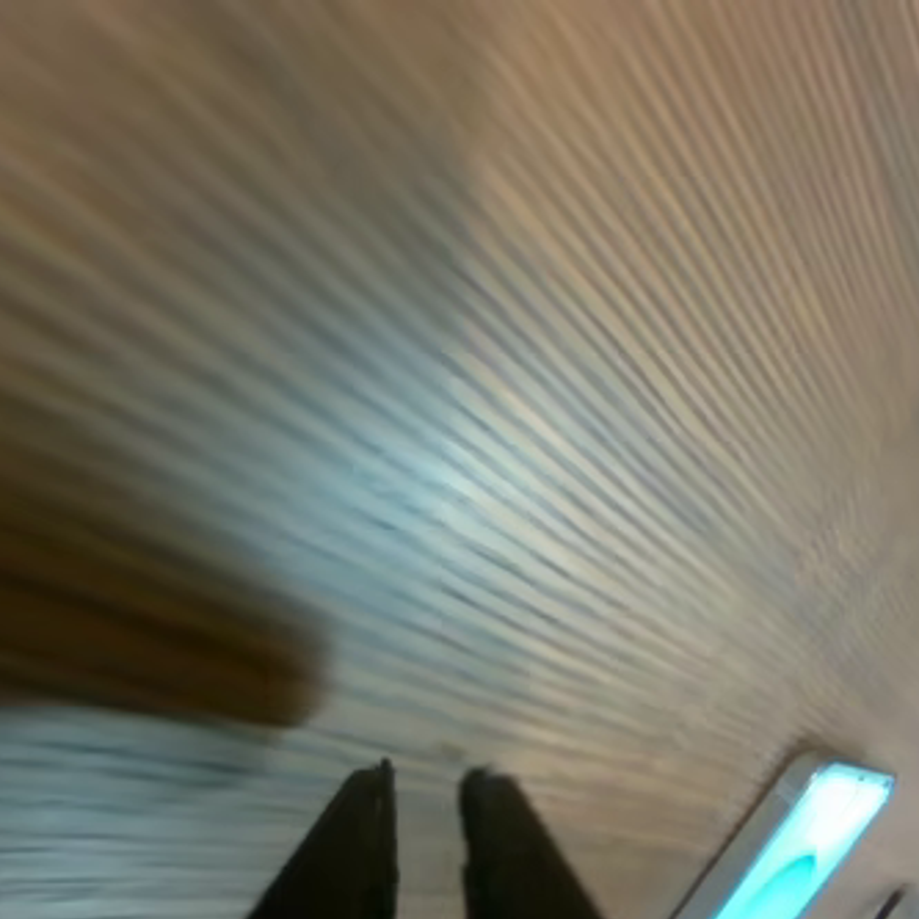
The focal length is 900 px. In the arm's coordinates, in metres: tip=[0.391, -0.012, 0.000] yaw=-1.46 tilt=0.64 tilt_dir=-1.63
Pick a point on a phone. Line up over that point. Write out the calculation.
Phone: pixel (763, 881)
Going straight down, the gripper lands at: (358, 727)
Gap right in the image ≈ 0.109 m
Gap up in the image ≈ -0.117 m
Image right, in the arm's axes = (cos(yaw), sin(yaw)) = (cos(-1.46), sin(-1.46)) = (0.111, -0.994)
Image up, in the arm's axes = (-sin(yaw), cos(yaw)) = (0.994, 0.111)
Move = gap right × image right + gap up × image up = 0.109 × (0.111, -0.994) + (-0.117) × (0.994, 0.111) = (-0.104, -0.121) m
New position = tip + move = (0.391, -0.012) + (-0.104, -0.121) = (0.287, -0.133) m
Distance to move = √((-0.104)² + (-0.121)²) = 0.160 m
Lined up before moving (within 0.02 m)? 0.160 ≥ 0.02, so no
